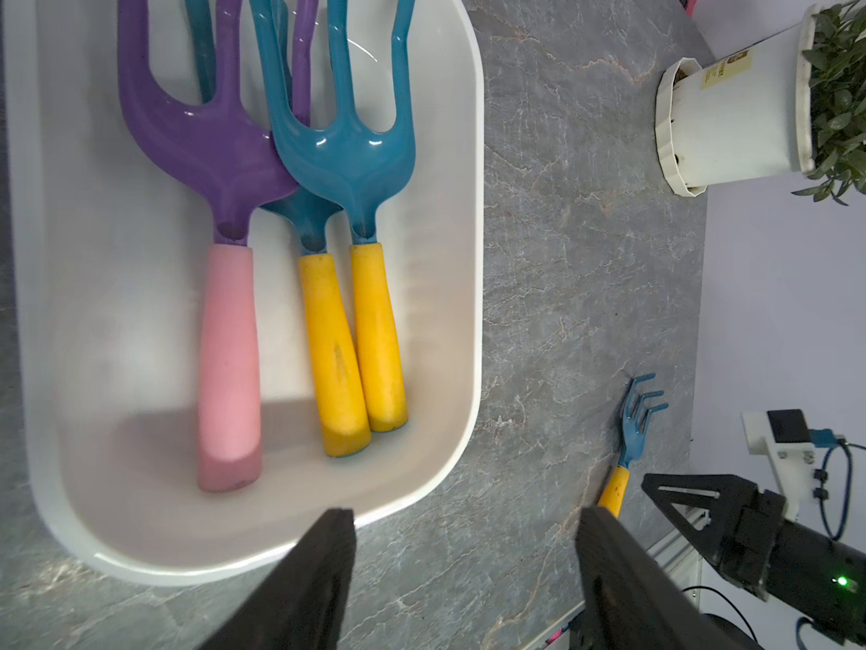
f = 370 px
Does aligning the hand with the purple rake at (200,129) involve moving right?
No
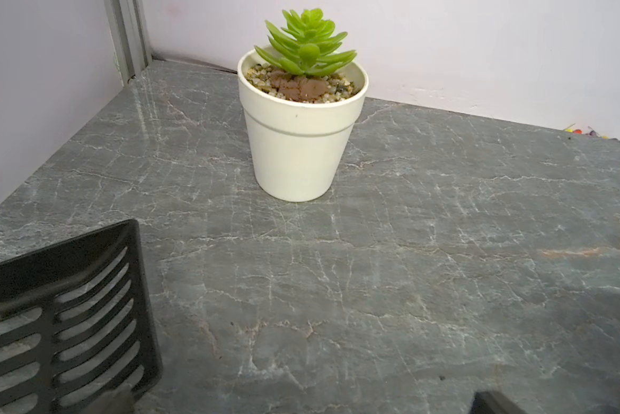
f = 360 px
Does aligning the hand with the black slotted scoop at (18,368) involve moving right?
No
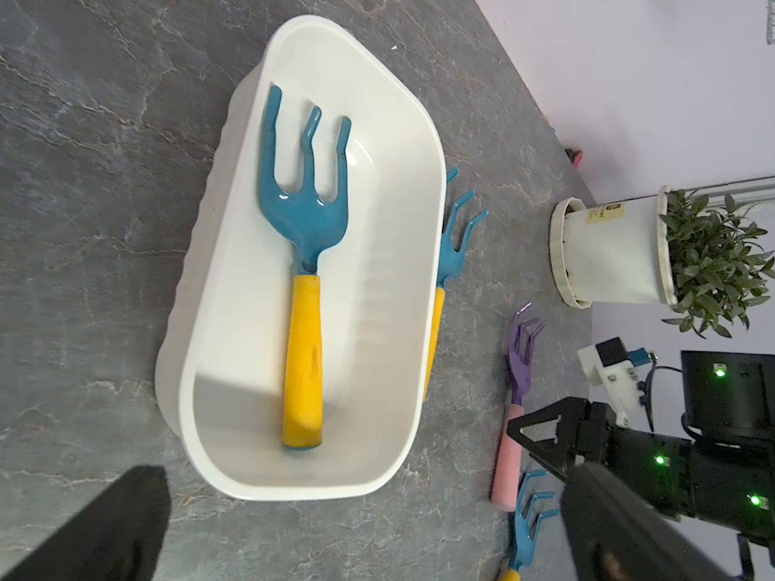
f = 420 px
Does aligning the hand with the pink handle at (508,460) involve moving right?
Yes
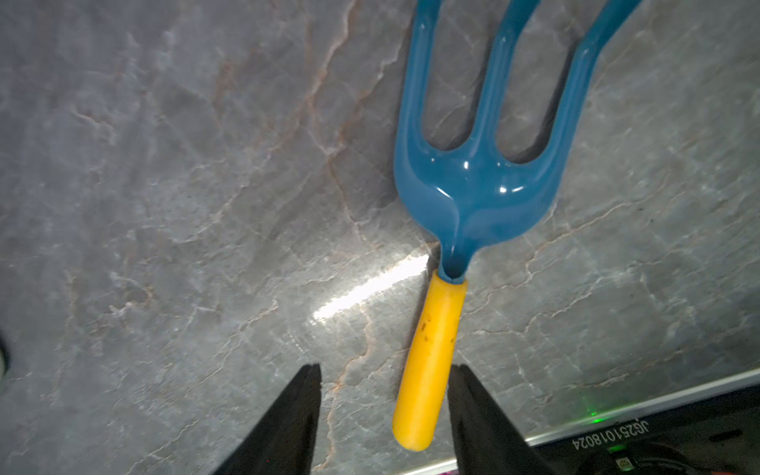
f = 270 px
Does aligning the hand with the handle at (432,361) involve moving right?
Yes
